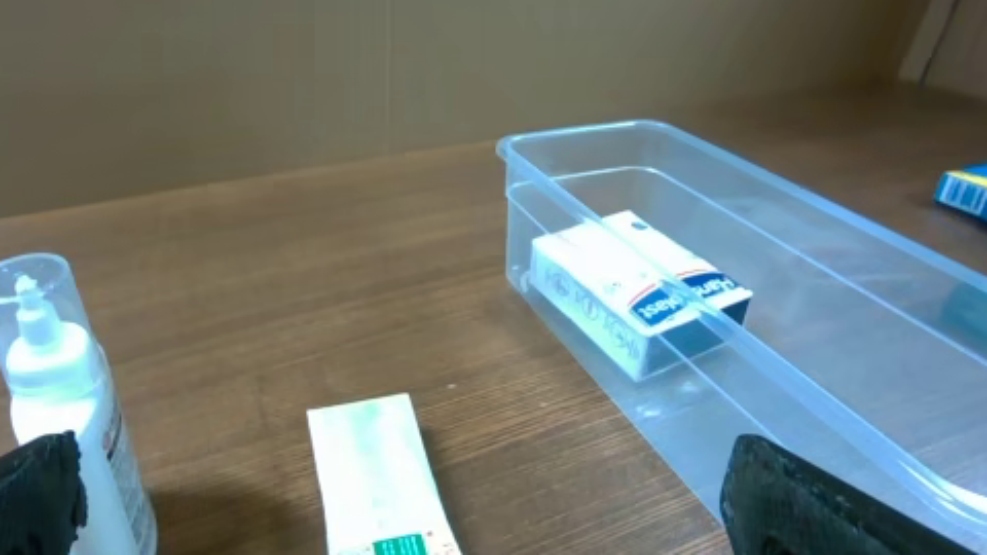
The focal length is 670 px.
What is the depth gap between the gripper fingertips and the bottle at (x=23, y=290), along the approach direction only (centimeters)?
Approx. 10.8 cm.
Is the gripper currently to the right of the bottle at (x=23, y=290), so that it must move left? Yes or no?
Yes
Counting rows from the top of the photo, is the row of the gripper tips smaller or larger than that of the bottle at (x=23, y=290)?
Larger.
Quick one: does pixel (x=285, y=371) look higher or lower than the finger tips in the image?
Higher.
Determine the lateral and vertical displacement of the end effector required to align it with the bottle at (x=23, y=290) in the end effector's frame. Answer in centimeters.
Left by 12.0 cm, then down by 3.6 cm.
